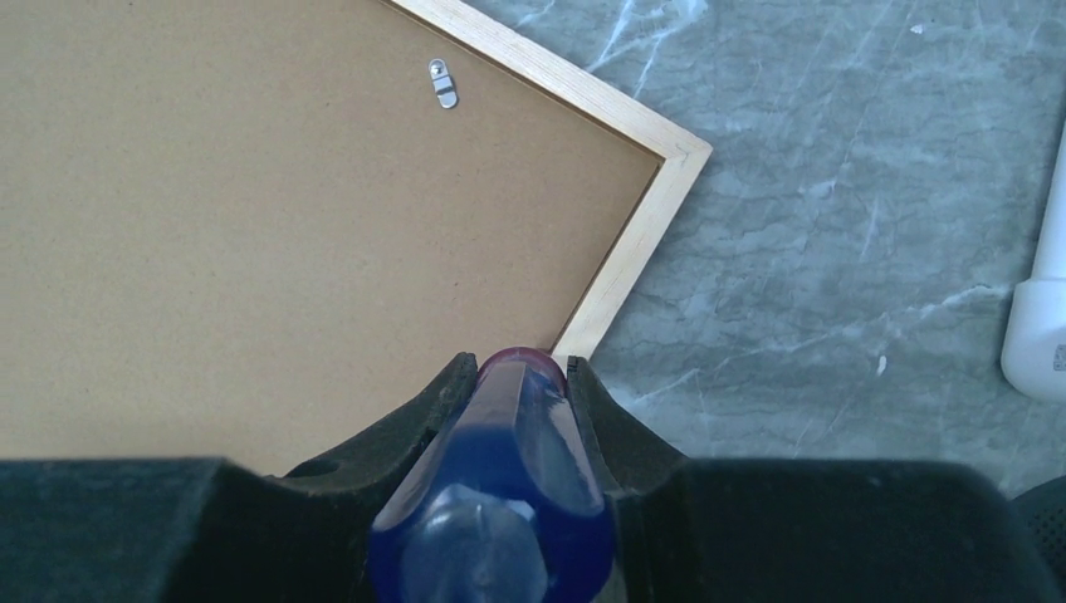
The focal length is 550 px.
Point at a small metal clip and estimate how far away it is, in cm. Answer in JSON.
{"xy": [438, 69], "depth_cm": 23.9}
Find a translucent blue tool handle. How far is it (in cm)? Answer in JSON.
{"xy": [494, 528], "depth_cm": 6.1}
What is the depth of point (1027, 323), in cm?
22.2
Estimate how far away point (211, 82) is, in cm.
24.1
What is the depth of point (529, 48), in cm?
23.3
